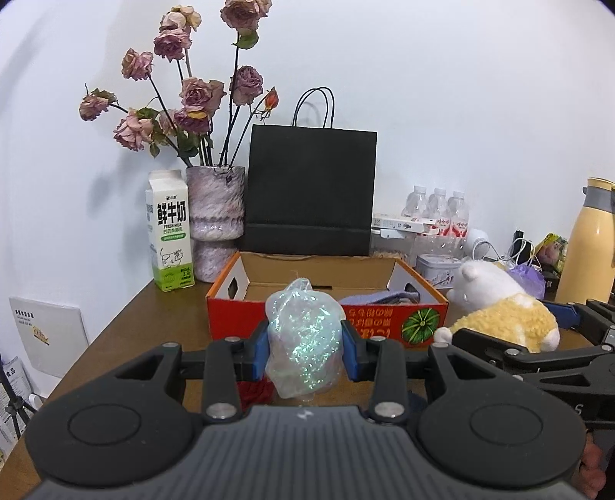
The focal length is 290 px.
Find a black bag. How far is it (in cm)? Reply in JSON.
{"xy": [311, 196], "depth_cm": 56.1}
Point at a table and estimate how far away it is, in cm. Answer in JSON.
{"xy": [127, 331], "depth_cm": 36.8}
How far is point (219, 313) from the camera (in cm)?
34.9
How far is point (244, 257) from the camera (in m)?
0.563
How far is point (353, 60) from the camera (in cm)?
58.4
